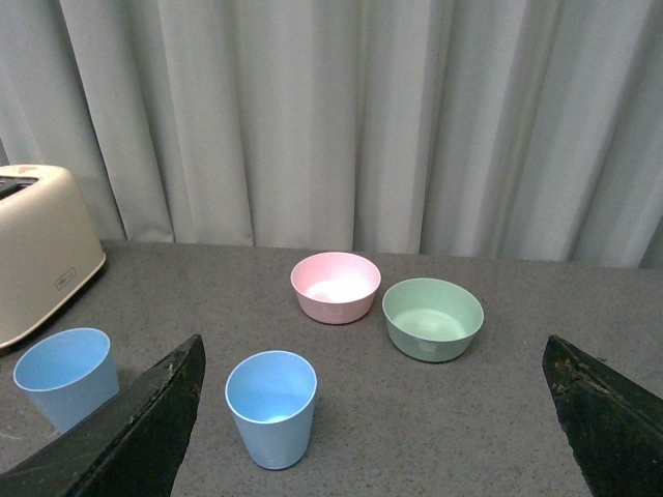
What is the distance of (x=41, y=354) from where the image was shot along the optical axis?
1.236 ft

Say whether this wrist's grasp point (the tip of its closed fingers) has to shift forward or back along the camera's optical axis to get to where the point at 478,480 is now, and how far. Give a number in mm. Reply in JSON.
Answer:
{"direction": "forward", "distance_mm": 255}

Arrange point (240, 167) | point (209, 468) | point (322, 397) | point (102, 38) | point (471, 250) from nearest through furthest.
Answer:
1. point (209, 468)
2. point (322, 397)
3. point (102, 38)
4. point (240, 167)
5. point (471, 250)

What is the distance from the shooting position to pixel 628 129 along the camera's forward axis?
59.9cm

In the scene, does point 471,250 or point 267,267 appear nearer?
point 267,267

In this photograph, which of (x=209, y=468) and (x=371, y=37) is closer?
(x=209, y=468)

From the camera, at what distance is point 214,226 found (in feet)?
2.293

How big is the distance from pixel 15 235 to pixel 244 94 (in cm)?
34.5

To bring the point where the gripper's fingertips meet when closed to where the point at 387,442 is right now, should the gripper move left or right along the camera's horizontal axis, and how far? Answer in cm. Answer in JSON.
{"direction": "right", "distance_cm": 4.5}

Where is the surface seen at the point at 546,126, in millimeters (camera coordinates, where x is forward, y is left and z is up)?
(616, -322, 191)

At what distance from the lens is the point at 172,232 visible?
73.1 centimetres

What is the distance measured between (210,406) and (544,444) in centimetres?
32.8

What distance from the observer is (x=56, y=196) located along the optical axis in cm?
53.3

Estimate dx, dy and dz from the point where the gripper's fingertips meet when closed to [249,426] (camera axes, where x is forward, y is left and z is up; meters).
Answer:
(0.220, 0.073, -0.112)

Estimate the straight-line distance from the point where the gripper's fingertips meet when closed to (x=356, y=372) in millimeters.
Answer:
380

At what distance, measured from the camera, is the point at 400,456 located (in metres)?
0.376

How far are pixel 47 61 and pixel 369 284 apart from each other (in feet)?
1.761

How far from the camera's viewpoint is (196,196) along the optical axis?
66.2cm

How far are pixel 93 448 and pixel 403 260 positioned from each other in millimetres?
630

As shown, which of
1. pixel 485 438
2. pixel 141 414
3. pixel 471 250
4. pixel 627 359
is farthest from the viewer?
pixel 471 250

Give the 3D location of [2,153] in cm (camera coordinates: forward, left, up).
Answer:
(65.3, 52.7, 16.0)

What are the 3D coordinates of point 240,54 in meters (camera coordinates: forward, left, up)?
(0.573, 0.128, 0.279)

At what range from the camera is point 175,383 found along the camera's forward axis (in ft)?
0.270

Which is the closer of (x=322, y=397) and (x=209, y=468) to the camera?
(x=209, y=468)

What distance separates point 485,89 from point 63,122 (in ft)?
2.018

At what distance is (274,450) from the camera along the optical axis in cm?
33.8

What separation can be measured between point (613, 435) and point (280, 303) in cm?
51.1
